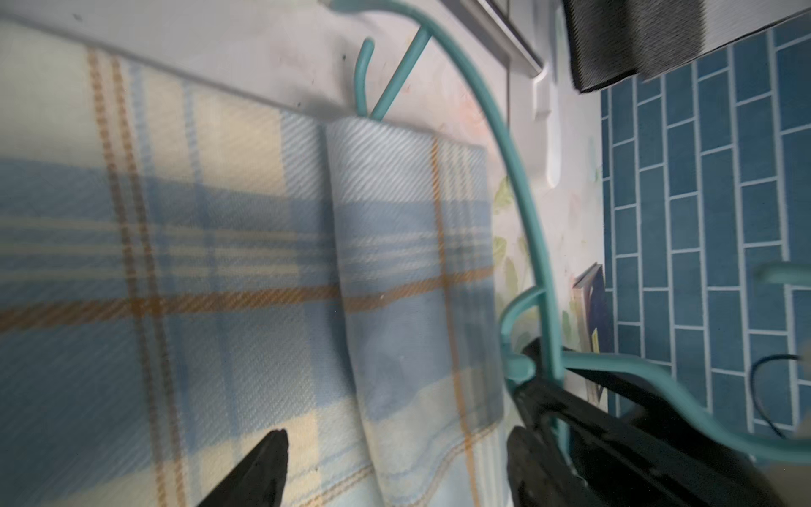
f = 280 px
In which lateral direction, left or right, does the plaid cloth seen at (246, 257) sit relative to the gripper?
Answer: left
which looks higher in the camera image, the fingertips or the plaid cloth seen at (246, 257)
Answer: the plaid cloth seen at (246, 257)
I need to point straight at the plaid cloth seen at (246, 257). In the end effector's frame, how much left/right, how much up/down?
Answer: 6.5 cm to the left; 3.8 cm up
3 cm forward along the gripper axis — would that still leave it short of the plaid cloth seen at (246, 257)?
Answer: yes
